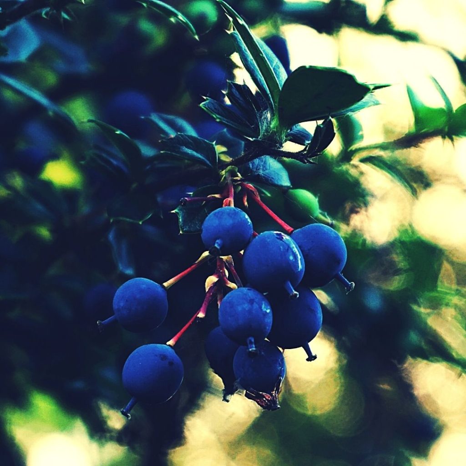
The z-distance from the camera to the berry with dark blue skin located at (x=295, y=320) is 0.110 metres.
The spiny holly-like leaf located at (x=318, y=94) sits 0.102 metres from the camera.
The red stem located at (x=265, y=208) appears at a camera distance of 0.122 metres.
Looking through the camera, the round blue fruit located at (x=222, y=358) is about 0.117 metres away.
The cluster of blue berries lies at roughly 0.105 metres from the camera.
